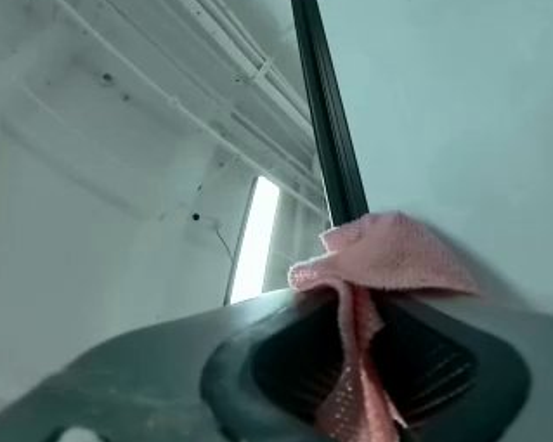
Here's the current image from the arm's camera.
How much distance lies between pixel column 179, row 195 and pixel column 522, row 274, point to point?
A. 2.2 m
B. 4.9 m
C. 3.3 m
A

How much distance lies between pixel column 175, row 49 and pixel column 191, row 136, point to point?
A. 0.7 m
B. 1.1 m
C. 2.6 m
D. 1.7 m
A

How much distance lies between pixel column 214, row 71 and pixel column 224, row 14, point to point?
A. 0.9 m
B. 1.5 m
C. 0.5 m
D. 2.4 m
C

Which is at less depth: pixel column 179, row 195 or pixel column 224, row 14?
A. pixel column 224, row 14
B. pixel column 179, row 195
A

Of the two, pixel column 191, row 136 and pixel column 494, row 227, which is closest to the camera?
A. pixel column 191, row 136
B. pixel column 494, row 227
B

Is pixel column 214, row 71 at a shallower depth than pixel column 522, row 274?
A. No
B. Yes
A

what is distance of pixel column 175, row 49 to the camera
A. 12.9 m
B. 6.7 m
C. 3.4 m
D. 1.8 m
D

